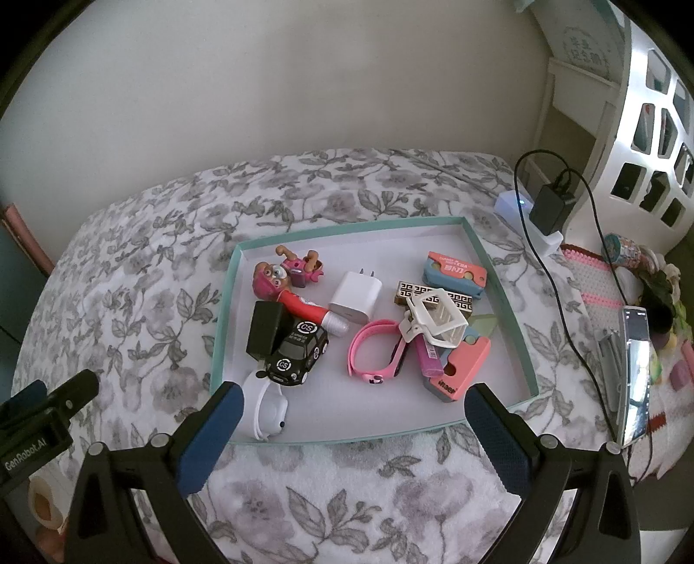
Compared to 0.07 metres, is the black toy car at (287,367) wider? Answer in JSON.
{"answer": false}
Please report the distance between the lens and the black toy car at (287,367). [meters] Answer in JSON.
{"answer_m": 0.203}
Width of the white charger at (355,296) please. [meters] Answer in JSON.
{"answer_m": 0.039}
Need to know the nearer one: the floral bedspread at (129,306) or the white charger at (355,296). Answer in JSON.
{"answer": "white charger"}
I need the actual distance from the white charger at (355,296) to the black toy car at (287,367), not the on-screen one. [meters] Answer in JSON.
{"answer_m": 0.093}
depth from camera for the black adapter at (553,206)
[meters] Answer in JSON.
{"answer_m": 0.250}
